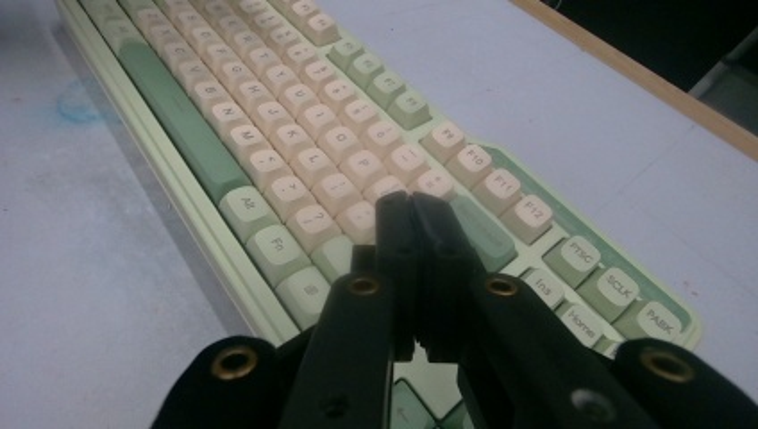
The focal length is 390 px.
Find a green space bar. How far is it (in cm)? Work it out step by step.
Position in the image: (213, 167)
Edges: (165, 129), (196, 107)
Apparent size = sqrt((196 - 165)**2 + (129 - 107)**2) = 38 px
Physical size ~ 1.8 cm
Depth = focal length * physical size / apparent size = 390 * 1.8 / 38 = 18.5 cm
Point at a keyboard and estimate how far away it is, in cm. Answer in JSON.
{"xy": [283, 129], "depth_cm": 18.9}
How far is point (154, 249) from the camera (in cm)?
17.1
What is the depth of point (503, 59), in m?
0.336
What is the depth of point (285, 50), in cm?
22.7
